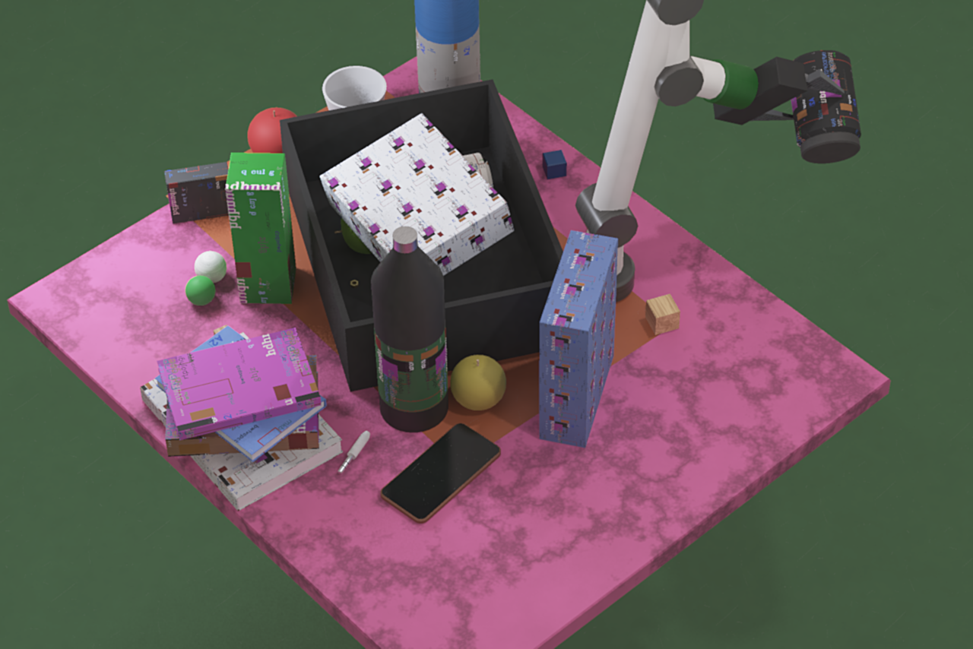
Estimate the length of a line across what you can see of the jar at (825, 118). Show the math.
Actual span ≈ 14.5 cm
Edges: (816, 50), (832, 162)
Span in pixels = √((832 − 816)² + (162 − 50)²) = 113 px
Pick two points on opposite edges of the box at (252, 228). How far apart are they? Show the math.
Actual span ≈ 7.7 cm
Edges: (231, 231), (291, 225)
Span in pixels = √((291 − 231)² + (231 − 225)²) = 60 px
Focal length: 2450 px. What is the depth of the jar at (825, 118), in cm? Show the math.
Distance = focal length × actual span ÷ span in pixels = 2450 × 14.5 ÷ 113 = 314.4 cm
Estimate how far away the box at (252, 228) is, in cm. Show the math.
Distance = focal length × actual span ÷ span in pixels = 2450 × 7.7 ÷ 60 = 314.4 cm
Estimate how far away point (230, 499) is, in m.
3.023
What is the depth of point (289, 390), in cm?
303.8
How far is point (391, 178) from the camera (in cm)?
321.1
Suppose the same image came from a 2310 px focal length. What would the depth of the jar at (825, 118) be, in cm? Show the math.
Distance = focal length × actual span ÷ span in pixels = 2310 × 14.5 ÷ 113 = 296.4 cm
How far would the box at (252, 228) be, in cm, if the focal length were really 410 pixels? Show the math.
Distance = focal length × actual span ÷ span in pixels = 410 × 7.7 ÷ 60 = 52.6 cm
